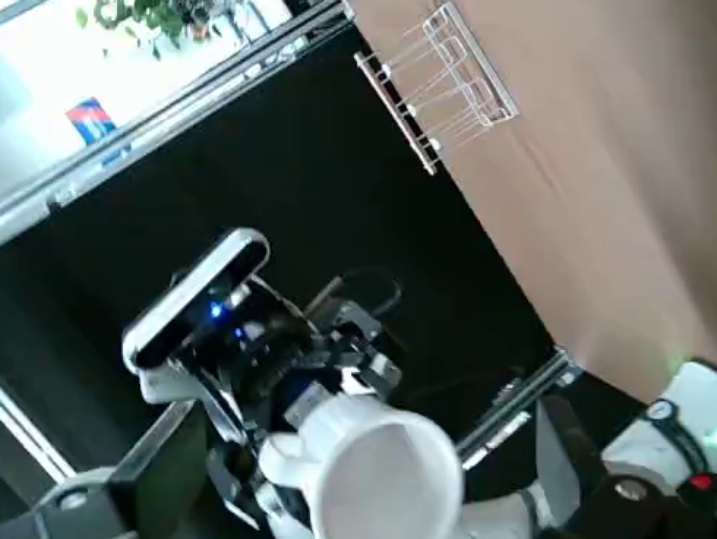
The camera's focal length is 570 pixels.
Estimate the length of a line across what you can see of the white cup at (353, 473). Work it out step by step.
Physical size ≈ 12.4 cm
Edge pixels: (264, 473), (461, 473)
Size in the image = 461 − 264 = 197 px
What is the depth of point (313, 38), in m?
1.438
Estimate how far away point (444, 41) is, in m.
1.054
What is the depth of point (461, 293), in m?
1.560
